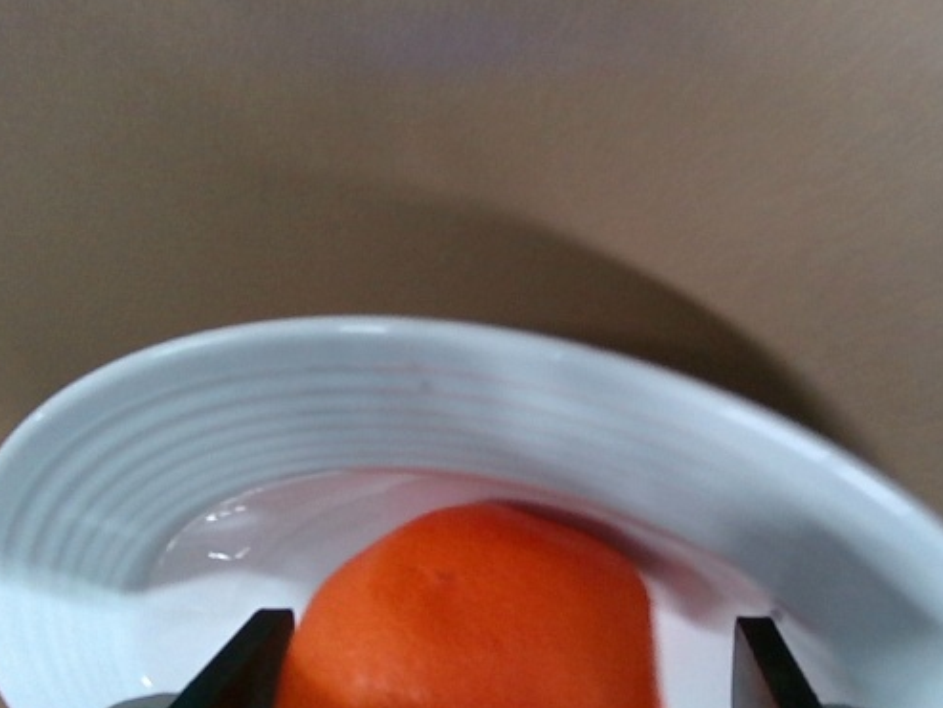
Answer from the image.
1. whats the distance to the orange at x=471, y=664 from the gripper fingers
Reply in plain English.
The gap from the gripper tips to the orange at x=471, y=664 is around 4.8 centimetres.
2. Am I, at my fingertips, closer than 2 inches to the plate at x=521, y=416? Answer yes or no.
no
